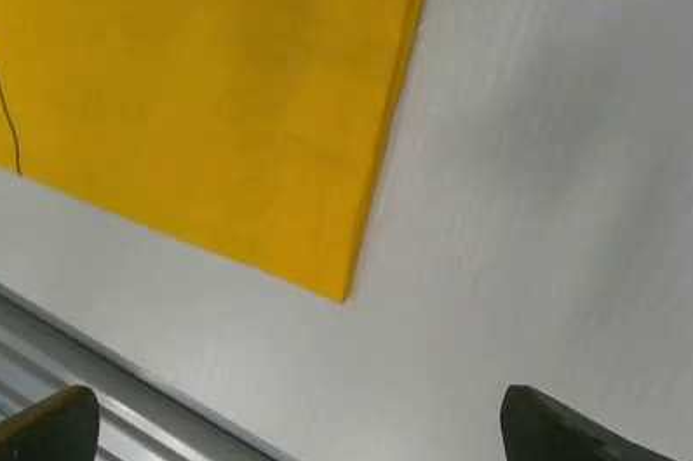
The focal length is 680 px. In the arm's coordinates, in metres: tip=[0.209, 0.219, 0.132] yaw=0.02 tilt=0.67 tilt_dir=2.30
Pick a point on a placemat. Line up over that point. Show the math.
Placemat: at (159, 37)
Where the gripper would land: (453, 251)
Offset right in the image ≈ -0.126 m
Offset up in the image ≈ 0.072 m
Image right, in the arm's axes = (cos(yaw), sin(yaw)) = (cos(0.02), sin(0.02)) = (1.000, 0.020)
Image up, in the arm's axes = (-sin(yaw), cos(yaw)) = (-0.020, 1.000)
Move = offset right * image right + offset up * image up = -0.126 * (1.000, 0.020) + 0.072 * (-0.020, 1.000) = (-0.127, 0.069) m
New position = tip + move = (0.209, 0.219) + (-0.127, 0.069) = (0.082, 0.288) m
Distance to move = sqrt((-0.127)^2 + 0.069^2) = 0.145 m
Lined up to begin with (within 0.02 m)? 0.145 >= 0.02, so no
